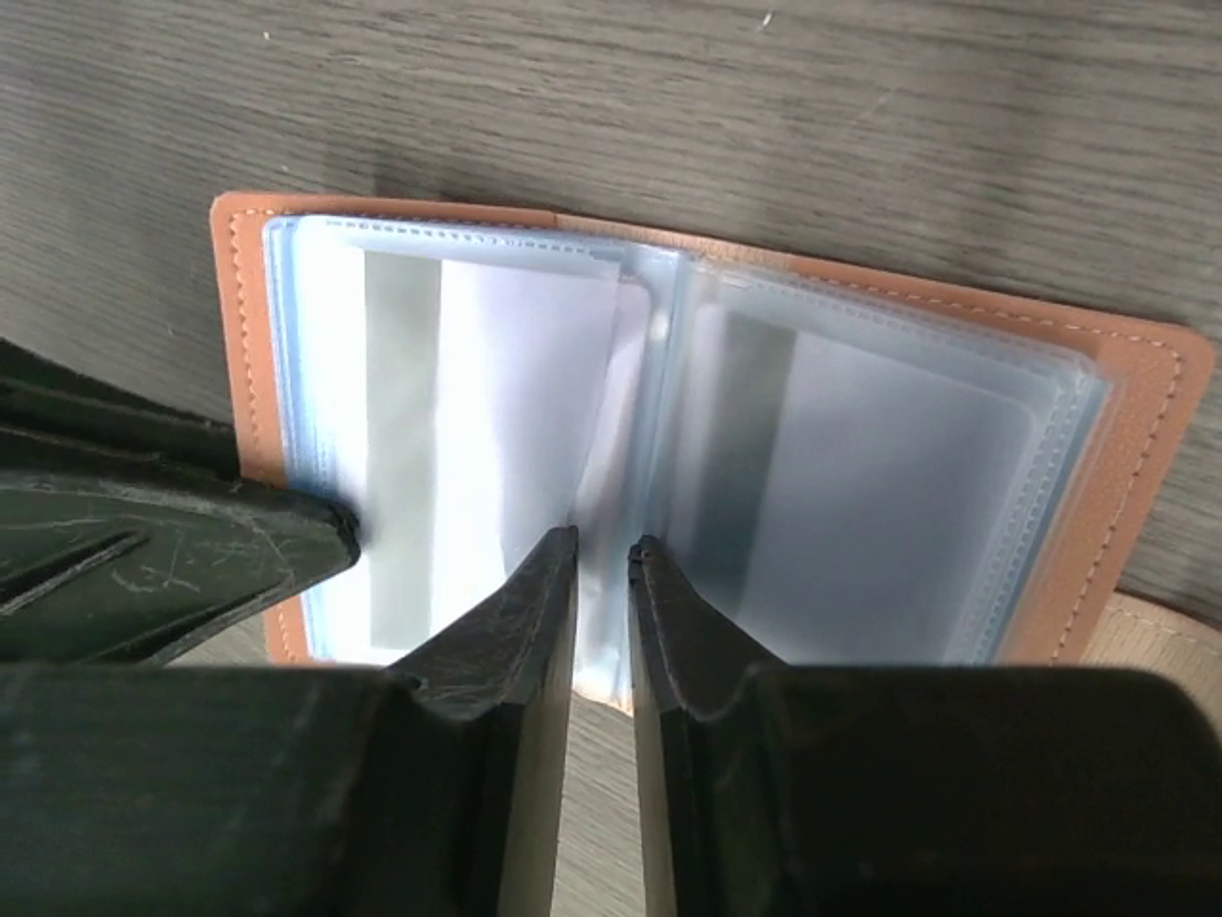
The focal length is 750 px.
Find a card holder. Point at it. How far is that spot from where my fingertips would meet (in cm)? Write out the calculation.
Where the fingertips would meet: pixel (599, 548), depth ≈ 14.9 cm
Card holder: pixel (978, 419), depth ≈ 10.9 cm
Ahead = object depth - fingertip depth = 10.9 - 14.9 = -4.0 cm
Right of the fingertips ≈ 5.6 cm
Down from the fingertips ≈ -2.4 cm
Total distance = sqrt(ahead^2 + right^2 + down^2) = sqrt((-4.0)^2 + 5.6^2 + (-2.4)^2) = 7.3 cm
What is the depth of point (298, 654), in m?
0.165
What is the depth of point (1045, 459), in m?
0.108
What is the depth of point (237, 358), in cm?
13.4
